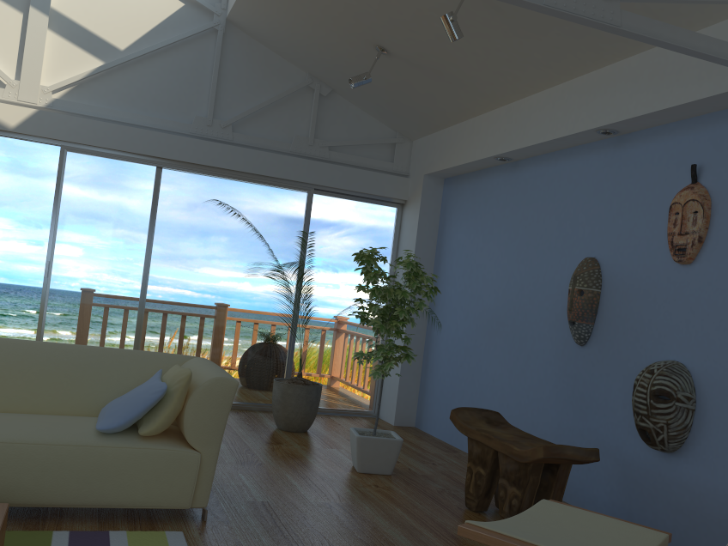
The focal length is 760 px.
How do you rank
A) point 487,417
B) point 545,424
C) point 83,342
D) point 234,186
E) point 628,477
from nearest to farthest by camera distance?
1. point 628,477
2. point 487,417
3. point 545,424
4. point 83,342
5. point 234,186

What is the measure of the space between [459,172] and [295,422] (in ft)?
8.02

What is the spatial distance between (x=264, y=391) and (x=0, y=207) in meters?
7.37

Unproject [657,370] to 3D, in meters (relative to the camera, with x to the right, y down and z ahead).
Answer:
(1.46, 0.48, 3.75)

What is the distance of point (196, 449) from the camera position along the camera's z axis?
3.34 metres

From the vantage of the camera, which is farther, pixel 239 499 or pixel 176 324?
pixel 176 324

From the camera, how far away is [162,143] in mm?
6206

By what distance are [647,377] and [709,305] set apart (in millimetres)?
460

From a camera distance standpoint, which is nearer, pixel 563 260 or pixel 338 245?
pixel 563 260

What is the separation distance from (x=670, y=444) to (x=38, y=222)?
1079 centimetres

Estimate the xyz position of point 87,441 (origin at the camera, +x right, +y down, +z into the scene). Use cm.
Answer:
(-115, 70, 317)

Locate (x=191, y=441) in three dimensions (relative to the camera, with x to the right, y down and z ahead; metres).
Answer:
(-0.75, 0.74, 3.32)

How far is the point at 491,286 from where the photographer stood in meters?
5.69

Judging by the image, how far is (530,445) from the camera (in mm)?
3725

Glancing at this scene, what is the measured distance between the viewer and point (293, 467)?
4.59 meters

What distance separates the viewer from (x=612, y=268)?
14.4ft

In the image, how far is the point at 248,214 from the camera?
21.4 feet

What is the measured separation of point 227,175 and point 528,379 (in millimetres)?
3046

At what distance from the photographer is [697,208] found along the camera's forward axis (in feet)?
12.3

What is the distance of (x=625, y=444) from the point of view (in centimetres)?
408

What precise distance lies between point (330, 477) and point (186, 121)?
11.1ft

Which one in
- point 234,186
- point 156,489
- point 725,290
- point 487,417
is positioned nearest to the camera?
point 156,489
